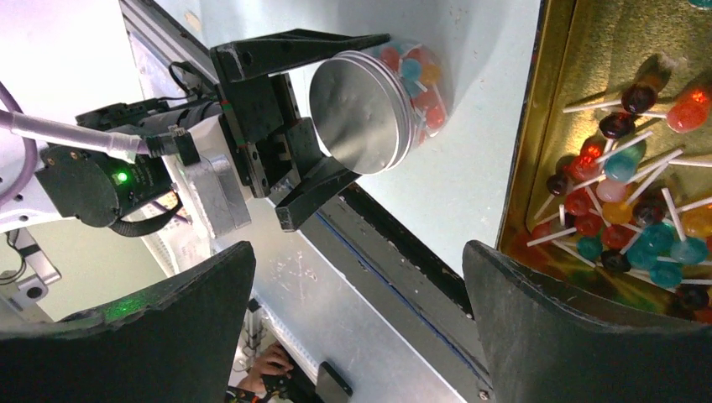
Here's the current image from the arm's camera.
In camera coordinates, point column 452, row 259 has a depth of 33.2 centimeters.
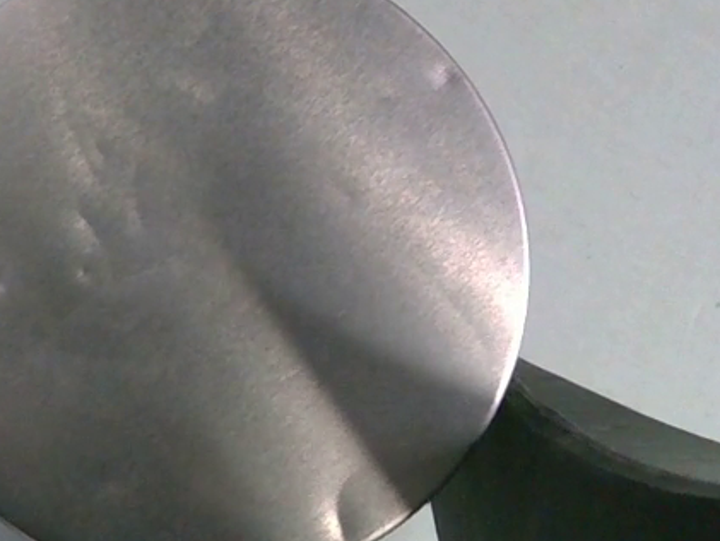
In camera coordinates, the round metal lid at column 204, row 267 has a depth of 8.6 centimeters.
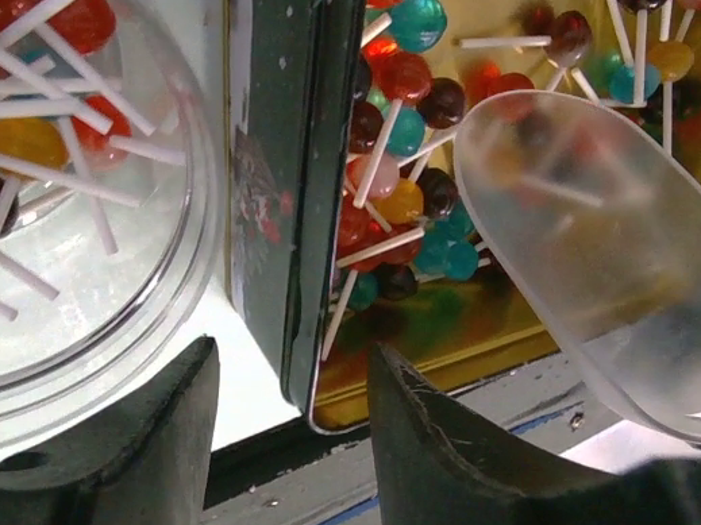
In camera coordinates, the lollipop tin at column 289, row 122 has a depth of 11.3 centimeters.
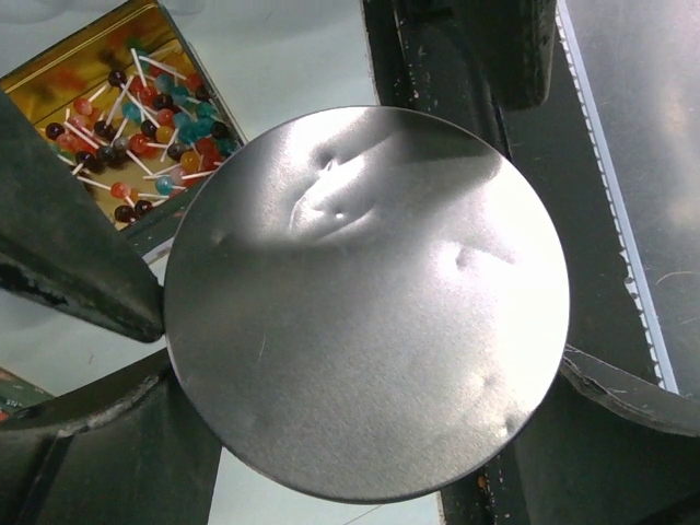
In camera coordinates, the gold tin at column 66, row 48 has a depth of 38.0 centimeters.
